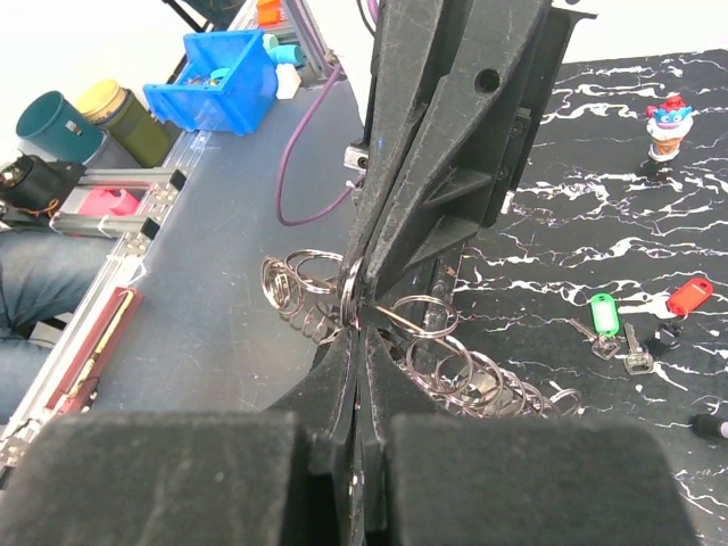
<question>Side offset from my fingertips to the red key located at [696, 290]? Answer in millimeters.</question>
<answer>right by 334 mm</answer>
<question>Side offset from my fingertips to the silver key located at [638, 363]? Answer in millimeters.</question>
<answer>right by 268 mm</answer>
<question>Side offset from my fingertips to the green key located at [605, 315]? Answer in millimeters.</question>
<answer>right by 251 mm</answer>
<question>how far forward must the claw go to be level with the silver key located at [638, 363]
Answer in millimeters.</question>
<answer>about 134 mm</answer>
